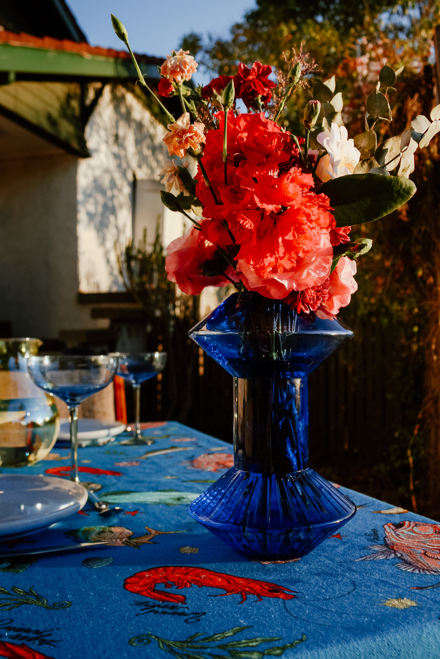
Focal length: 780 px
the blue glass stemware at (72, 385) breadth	3.7 inches.
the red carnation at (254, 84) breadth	1.8 inches.
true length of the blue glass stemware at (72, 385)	6.2 inches.
